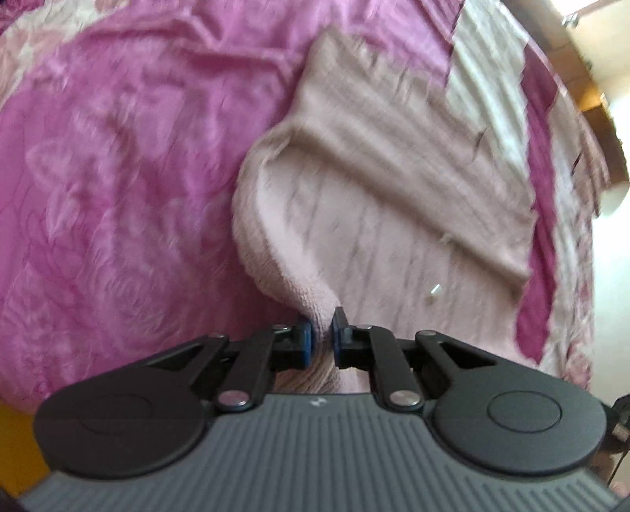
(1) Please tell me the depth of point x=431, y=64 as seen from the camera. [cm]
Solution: 39.6 cm
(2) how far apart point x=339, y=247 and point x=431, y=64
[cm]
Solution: 37.1 cm
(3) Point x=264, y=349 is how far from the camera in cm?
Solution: 8.5 cm
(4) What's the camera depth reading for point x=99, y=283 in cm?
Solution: 16.6 cm
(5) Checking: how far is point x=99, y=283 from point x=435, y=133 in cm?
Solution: 41.7 cm
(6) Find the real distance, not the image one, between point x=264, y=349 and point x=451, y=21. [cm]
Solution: 73.7 cm
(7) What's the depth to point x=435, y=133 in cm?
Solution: 36.3 cm
